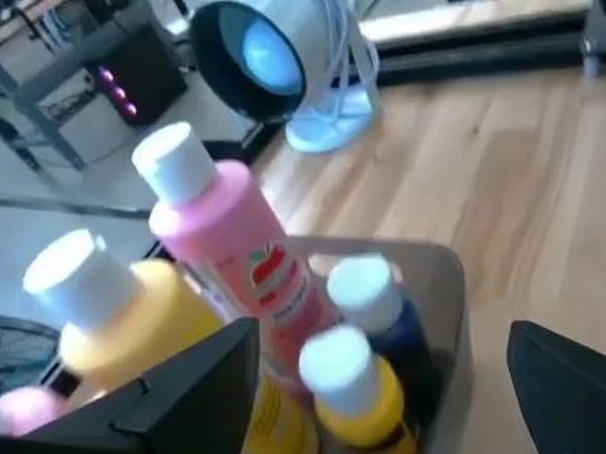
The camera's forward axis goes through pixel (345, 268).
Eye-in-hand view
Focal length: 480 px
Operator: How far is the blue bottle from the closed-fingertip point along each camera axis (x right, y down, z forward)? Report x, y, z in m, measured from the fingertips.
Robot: (0.001, -0.006, 0.076)
